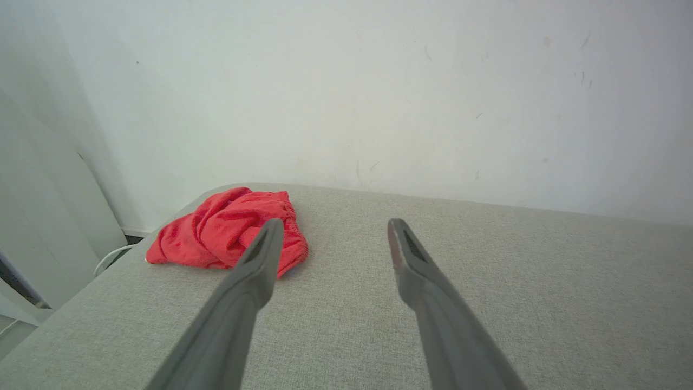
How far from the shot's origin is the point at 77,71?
64.5 centimetres

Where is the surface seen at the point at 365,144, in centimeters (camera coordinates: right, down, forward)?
(4.5, -14.3, 60.5)

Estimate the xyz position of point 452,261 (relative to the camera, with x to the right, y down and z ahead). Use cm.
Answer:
(12.6, 6.4, 30.9)

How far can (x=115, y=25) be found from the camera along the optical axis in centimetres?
56.9

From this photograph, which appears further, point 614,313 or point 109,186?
point 109,186

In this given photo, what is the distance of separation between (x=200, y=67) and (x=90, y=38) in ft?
0.988

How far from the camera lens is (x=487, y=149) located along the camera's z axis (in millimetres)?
555

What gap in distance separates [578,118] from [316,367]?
2.048 ft

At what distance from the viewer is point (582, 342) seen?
0.221 meters

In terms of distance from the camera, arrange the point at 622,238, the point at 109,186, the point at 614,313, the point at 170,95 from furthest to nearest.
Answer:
the point at 109,186 → the point at 170,95 → the point at 622,238 → the point at 614,313

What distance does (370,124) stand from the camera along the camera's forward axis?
1.899 feet

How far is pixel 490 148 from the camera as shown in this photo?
0.551 metres

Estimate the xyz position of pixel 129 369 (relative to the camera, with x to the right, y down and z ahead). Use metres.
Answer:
(-0.185, 0.139, 0.216)

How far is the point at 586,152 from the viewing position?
51.5 centimetres

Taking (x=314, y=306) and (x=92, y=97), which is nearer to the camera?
(x=314, y=306)

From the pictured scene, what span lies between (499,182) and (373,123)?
31.1 cm

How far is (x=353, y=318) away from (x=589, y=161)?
599 millimetres

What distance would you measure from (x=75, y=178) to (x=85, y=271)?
0.277m

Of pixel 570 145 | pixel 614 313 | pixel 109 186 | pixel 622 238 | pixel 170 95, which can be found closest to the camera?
pixel 614 313

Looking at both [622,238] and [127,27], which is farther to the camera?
[127,27]

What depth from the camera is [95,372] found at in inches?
8.42

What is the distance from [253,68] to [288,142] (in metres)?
0.173

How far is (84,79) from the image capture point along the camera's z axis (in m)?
0.655
